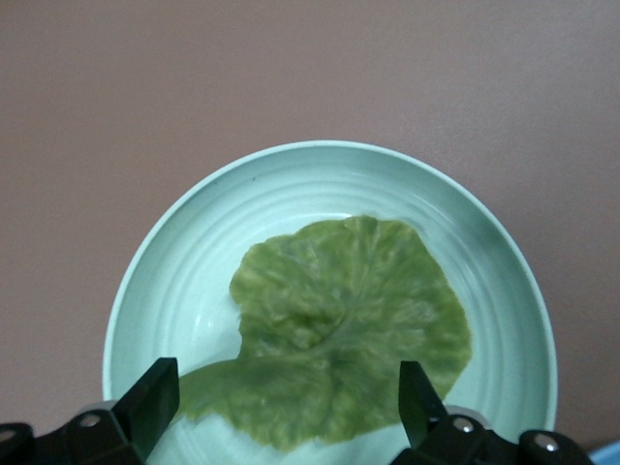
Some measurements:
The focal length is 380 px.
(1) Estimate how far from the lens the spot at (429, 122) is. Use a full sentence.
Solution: The camera is separated from the spot at (429, 122) by 0.230 m.
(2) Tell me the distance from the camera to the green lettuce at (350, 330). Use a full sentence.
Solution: From where the picture was taken, the green lettuce at (350, 330) is about 0.180 m away.
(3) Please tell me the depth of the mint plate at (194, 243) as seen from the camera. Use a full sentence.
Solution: Relative to the camera, the mint plate at (194, 243) sits at a depth of 0.186 m.
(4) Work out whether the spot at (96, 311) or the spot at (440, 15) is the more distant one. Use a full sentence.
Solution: Of the spot at (96, 311) and the spot at (440, 15), the more distant from the viewpoint is the spot at (440, 15).
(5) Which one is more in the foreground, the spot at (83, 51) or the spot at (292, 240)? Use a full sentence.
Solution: Of the spot at (83, 51) and the spot at (292, 240), the camera is closer to the spot at (292, 240).
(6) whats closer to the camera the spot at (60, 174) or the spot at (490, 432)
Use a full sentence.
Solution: The nearer to the camera, of the spot at (60, 174) and the spot at (490, 432), is the spot at (490, 432).
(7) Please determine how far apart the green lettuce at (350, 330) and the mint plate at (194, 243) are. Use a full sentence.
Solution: The distance from the green lettuce at (350, 330) to the mint plate at (194, 243) is 0.088 m.
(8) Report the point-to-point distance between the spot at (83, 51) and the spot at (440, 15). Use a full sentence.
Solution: The estimated distance from the spot at (440, 15) to the spot at (83, 51) is 0.235 m.
